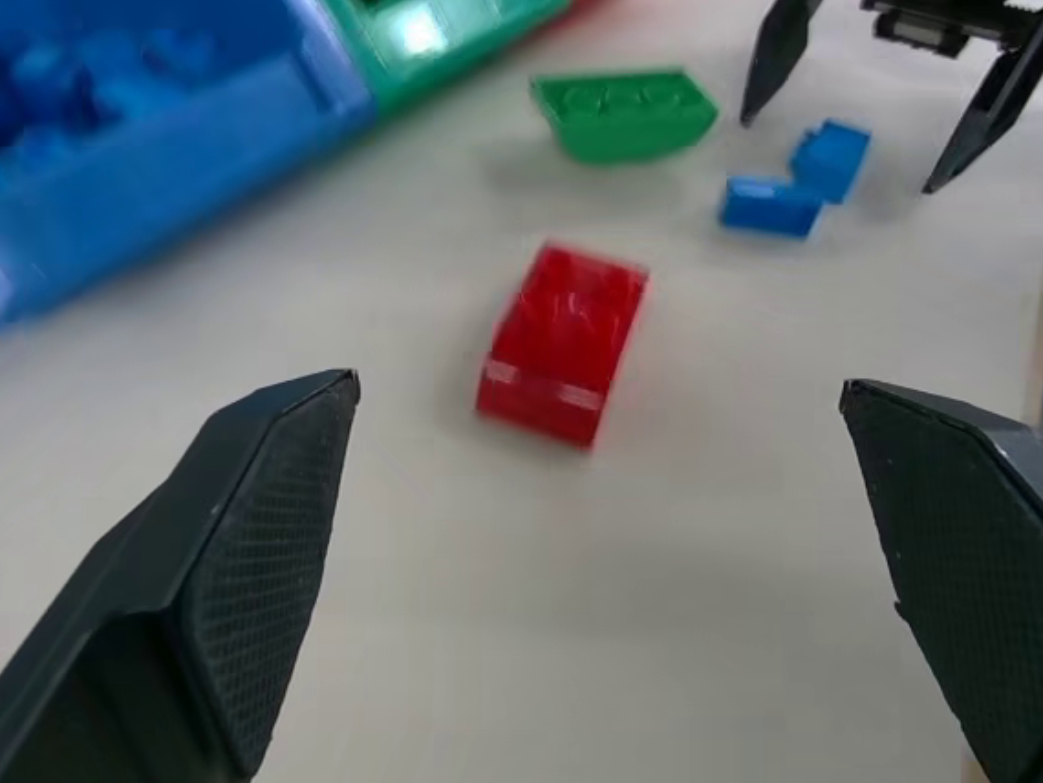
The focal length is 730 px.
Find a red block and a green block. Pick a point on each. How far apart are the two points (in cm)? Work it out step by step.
Red block: pixel (560, 337), depth: about 18.3 cm
Green block: pixel (621, 117), depth: about 24.6 cm
Difference in the image plane: about 7.9 cm
Depth difference = 24.6 - 18.3 = 6.3 cm
Total distance = sqrt(difference in the image plane^2 + depth difference^2) = sqrt(7.9^2 + 6.3^2) = 10.1 cm
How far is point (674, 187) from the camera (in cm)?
25.8
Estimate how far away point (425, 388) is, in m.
0.192
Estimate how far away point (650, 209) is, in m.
0.249
